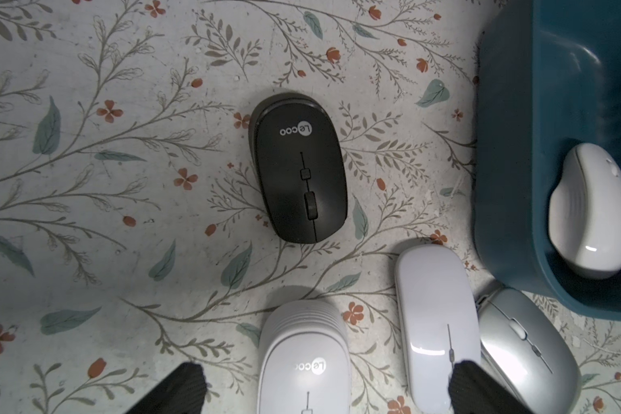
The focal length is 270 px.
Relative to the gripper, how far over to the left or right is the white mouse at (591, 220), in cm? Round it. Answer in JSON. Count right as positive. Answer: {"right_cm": 21}
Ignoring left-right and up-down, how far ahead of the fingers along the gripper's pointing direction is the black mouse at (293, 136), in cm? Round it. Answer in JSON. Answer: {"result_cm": 11}
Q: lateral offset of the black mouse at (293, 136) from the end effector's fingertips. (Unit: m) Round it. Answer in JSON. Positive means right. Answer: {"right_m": -0.02}
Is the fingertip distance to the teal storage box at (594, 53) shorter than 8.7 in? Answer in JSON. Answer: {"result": false}
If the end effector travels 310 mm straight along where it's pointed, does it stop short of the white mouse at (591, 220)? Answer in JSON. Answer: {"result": false}
